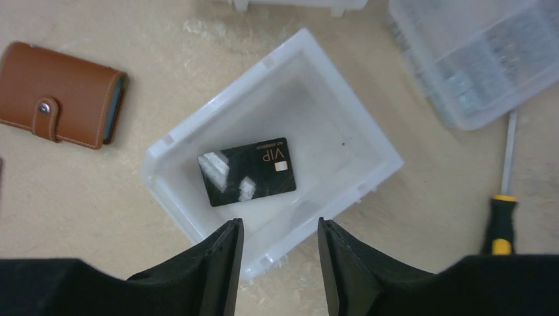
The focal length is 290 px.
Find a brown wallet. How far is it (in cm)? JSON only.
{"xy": [62, 91], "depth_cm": 25.6}
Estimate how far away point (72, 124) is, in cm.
25.8
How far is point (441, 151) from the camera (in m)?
0.283
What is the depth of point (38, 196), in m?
0.284
